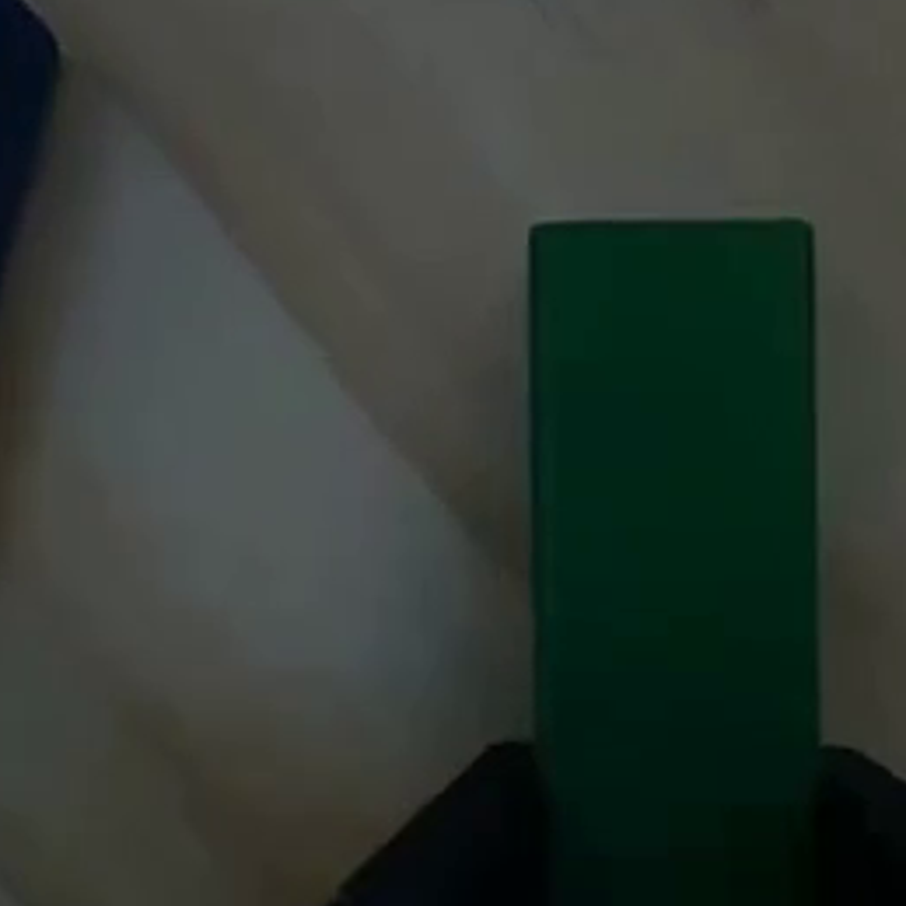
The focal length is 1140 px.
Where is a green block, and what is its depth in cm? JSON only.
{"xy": [669, 491], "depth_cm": 9.1}
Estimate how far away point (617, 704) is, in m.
0.09
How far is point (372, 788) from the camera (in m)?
0.11
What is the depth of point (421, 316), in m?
0.11
